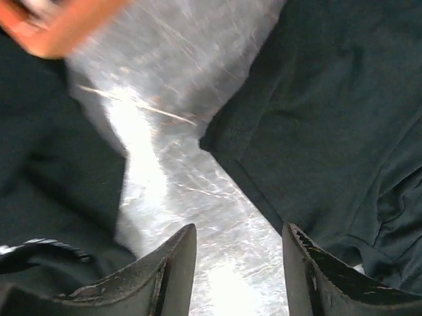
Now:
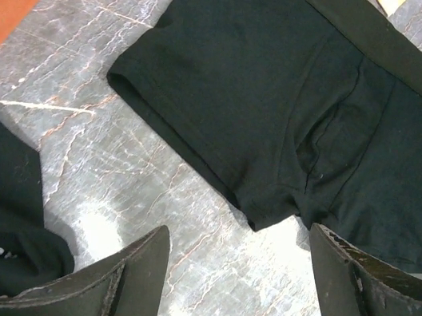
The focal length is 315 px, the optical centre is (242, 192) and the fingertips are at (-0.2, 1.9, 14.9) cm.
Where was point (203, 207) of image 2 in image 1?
[275, 242]
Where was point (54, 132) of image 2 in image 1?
[147, 137]
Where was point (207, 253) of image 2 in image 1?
[262, 281]
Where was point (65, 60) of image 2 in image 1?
[178, 53]
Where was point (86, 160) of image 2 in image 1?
[173, 174]
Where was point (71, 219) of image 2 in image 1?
[143, 227]
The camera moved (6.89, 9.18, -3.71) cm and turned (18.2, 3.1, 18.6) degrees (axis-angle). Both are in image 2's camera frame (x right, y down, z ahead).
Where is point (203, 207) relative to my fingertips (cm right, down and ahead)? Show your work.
Match in image 1: (275, 242)
Lens distortion: small
Corrected for the turn = (275, 242) rotated by (-18.2, -3.1, -18.6) degrees = (293, 339)
Parallax in y = 339 - 207 = 132 px
Pixels from centre = 339 - 192 = 147 px
Depth = (focal length * move down - pixels from centre * move ahead) / parallax = (315 * 9.18 - 147 * (-3.71)) / 132 = (2891.7 - (-545.37)) / 132 = 3437.07 / 132 = 26.0 cm
Right of the camera = (x - centre x) * depth / focal length = (203 - 242) * 26.0 / 315 = -3.2 cm
Down from the camera = (y - centre y) * depth / focal length = (207 - 192) * 26.0 / 315 = 1.2 cm
Offset = (right, down, depth) - fingertips = (-3.2, 1.2, 26.0) - (-0.2, 1.9, 14.9) = (-3.0, -0.7, 11.1) cm
Would closing now pinch that exact spot? no
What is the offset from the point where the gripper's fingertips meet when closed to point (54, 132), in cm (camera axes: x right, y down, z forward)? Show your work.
Match in image 1: (147, 137)
Lens distortion: small
Corrected for the turn = (147, 137) rotated by (-18.2, -3.1, -18.6) degrees = (131, 273)
Parallax in y = 273 - 132 = 141 px
Pixels from centre = 273 - 192 = 81 px
Depth = (focal length * move down - pixels from centre * move ahead) / parallax = (315 * 9.18 - 81 * (-3.71)) / 141 = (2891.7 - (-300.51)) / 141 = 3192.21 / 141 = 22.6 cm
Right of the camera: about -13.7 cm
Down from the camera: about -4.4 cm
Offset = (right, down, depth) - fingertips = (-13.7, -4.4, 22.6) - (-0.2, 1.9, 14.9) = (-13.5, -6.3, 7.7) cm
Would closing now pinch that exact spot? no
